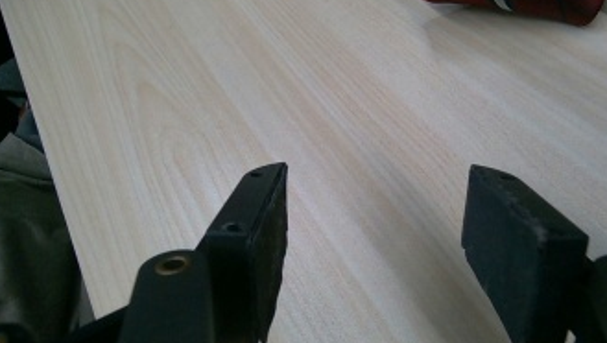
Say the depth of the point at (240, 144).
a. 7.4 inches
b. 14.1 inches
a

I'd like the distance from the camera to the point at (190, 235).
a. 7.2 inches
b. 3.4 inches
c. 15.2 inches
a

Which is nearest the camera out of the point at (150, 198) and the point at (515, 170)?
a. the point at (150, 198)
b. the point at (515, 170)
b

Now determine: the point at (345, 83) or the point at (478, 332), which is farther from the camera?
a. the point at (345, 83)
b. the point at (478, 332)
a

